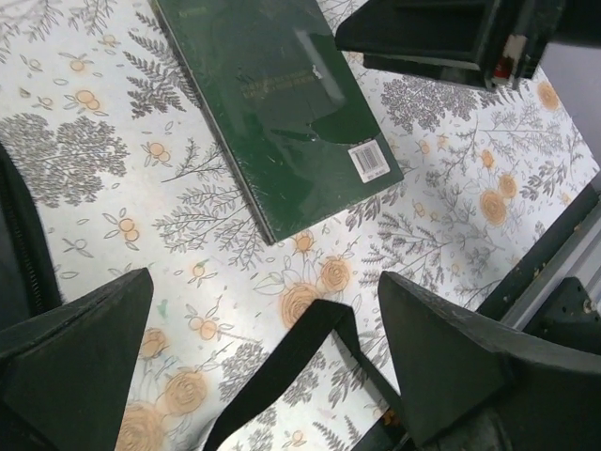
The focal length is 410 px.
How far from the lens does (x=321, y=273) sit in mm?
331

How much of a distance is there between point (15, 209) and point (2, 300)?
4.7cm

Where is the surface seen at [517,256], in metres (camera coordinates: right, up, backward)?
(0.234, -0.034, -0.454)

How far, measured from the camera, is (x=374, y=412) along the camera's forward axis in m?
0.326

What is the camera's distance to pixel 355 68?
0.402 meters

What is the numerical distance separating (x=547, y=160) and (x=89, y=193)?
51.9cm

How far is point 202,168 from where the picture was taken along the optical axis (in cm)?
30.2

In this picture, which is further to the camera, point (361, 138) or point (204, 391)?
point (361, 138)

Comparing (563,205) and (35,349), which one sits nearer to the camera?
(35,349)

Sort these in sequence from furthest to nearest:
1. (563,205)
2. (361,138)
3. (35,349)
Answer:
1. (563,205)
2. (361,138)
3. (35,349)

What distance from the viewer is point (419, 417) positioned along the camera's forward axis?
0.109m

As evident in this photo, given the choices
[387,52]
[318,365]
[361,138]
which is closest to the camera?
[387,52]

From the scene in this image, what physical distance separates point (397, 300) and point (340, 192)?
0.218 m

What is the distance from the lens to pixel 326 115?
0.351 metres

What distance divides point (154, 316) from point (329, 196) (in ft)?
0.535

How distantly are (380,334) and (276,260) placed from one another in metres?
0.112

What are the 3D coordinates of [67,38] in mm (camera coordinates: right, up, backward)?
(-167, 134, -274)

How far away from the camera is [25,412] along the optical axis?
69 mm

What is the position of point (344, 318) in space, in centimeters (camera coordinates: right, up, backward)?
(3.3, -7.2, -31.4)

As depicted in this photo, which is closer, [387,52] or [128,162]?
[387,52]

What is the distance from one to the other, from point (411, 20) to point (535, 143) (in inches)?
15.33

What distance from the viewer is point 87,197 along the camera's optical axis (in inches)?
10.14

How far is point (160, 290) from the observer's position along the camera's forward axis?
0.876 feet
